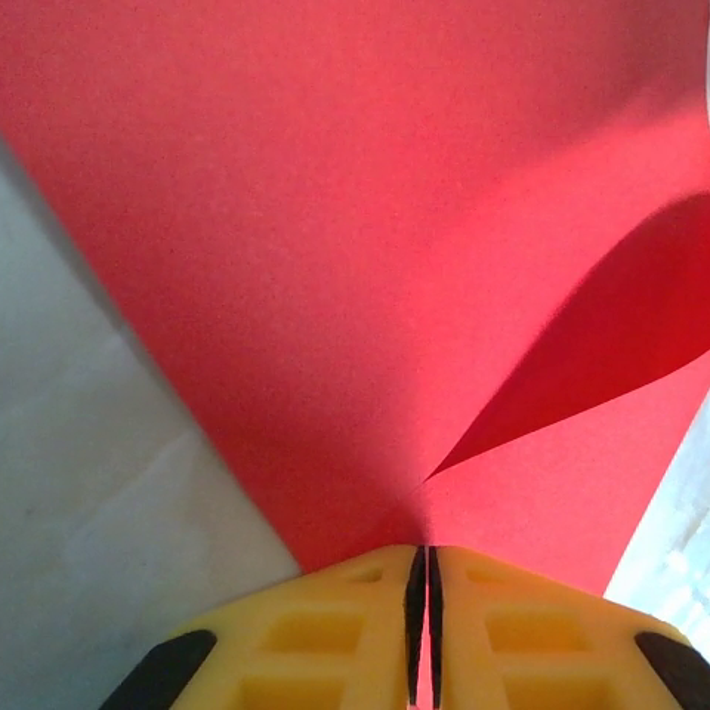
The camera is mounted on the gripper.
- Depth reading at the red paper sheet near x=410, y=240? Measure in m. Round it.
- 0.07 m
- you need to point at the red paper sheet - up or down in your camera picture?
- Up
